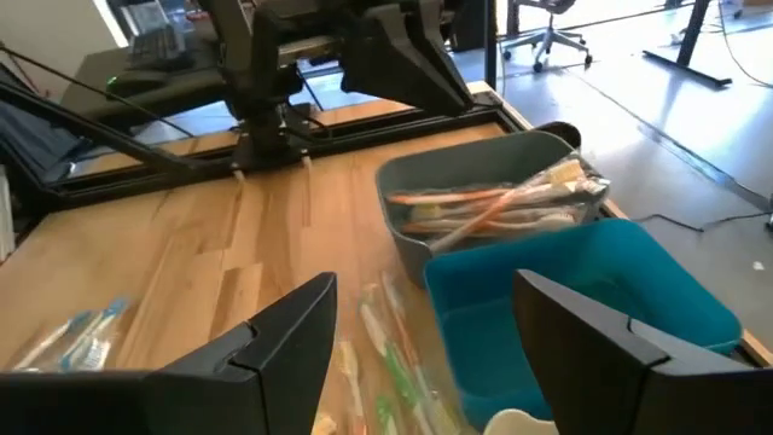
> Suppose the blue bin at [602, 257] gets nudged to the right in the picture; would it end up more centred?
no
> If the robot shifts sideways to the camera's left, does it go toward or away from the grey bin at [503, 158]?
away from
